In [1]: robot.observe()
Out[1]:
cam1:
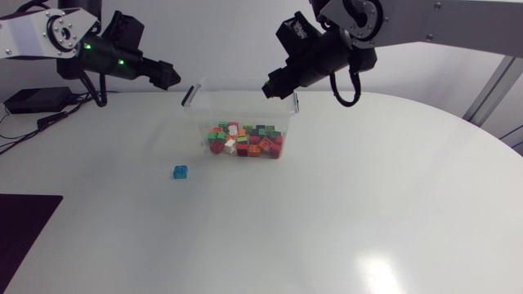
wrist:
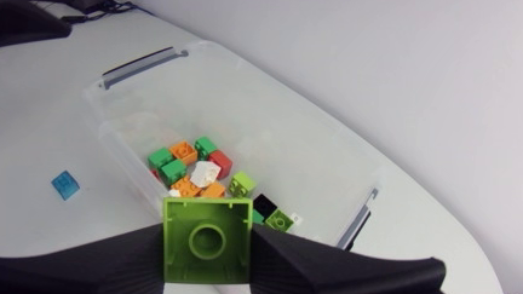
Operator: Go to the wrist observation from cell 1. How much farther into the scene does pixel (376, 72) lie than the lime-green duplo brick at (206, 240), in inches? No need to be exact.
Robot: It's 15 inches deeper.
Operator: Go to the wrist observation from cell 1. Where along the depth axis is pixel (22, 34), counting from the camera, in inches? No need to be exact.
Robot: The depth is 6 inches.
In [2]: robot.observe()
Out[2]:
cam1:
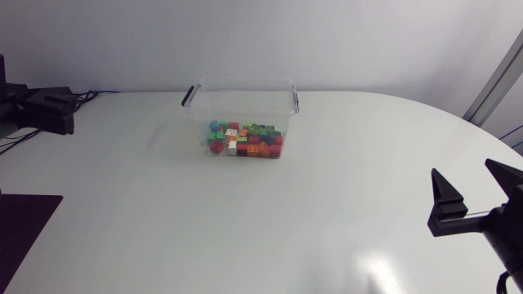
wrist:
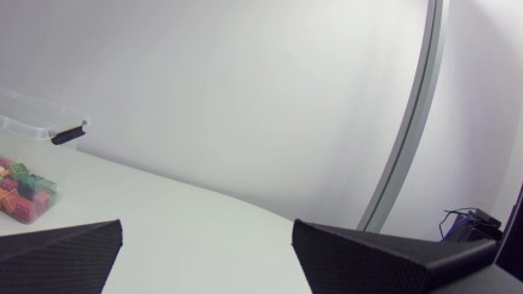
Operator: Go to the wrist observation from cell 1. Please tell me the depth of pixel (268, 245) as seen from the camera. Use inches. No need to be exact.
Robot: That's 3 inches.
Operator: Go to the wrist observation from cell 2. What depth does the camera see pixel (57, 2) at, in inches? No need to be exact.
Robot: Approximately 23 inches.
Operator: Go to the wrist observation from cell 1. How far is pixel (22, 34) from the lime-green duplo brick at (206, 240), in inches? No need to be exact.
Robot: roughly 9 inches
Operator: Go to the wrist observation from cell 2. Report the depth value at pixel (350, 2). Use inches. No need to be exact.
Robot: The camera is 31 inches from pixel (350, 2).
